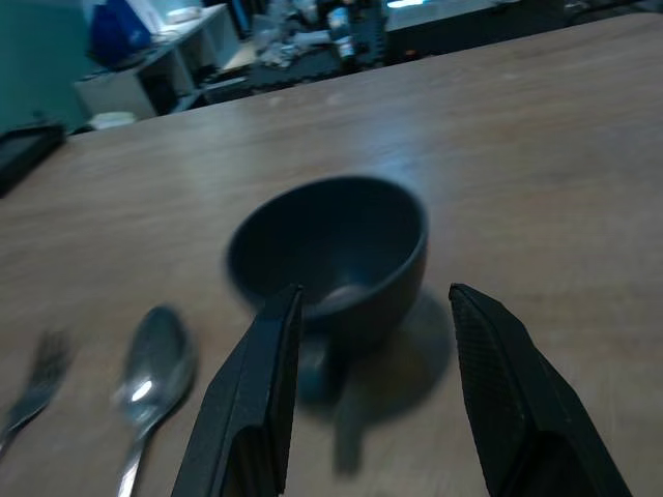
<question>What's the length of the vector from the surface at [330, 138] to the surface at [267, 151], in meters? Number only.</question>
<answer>0.065</answer>
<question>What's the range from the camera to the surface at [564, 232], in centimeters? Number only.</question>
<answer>22.7</answer>
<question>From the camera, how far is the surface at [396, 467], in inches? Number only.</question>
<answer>6.2</answer>
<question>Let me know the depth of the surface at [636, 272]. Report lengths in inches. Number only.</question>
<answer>7.7</answer>
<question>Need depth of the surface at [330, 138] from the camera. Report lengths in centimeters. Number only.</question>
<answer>40.9</answer>
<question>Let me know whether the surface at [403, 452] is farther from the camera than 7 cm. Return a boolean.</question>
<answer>True</answer>
